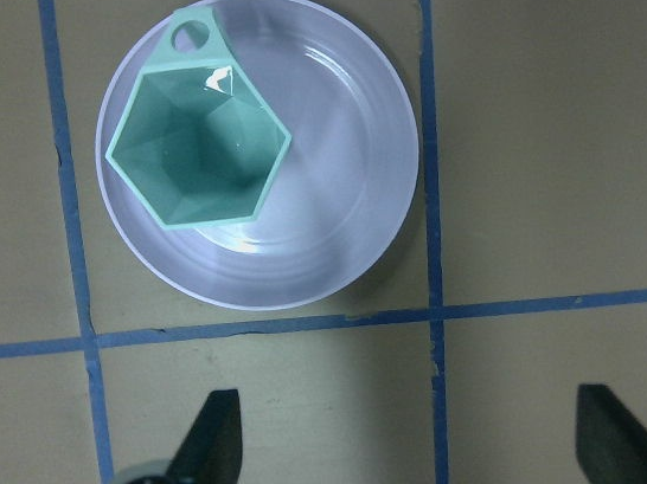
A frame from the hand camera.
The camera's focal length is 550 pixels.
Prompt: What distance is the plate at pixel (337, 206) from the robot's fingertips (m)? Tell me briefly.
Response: I estimate 0.22 m.

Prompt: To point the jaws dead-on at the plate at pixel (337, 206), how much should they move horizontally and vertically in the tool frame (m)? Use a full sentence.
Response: It's 0.03 m left and 0.03 m up in the gripper's frame.

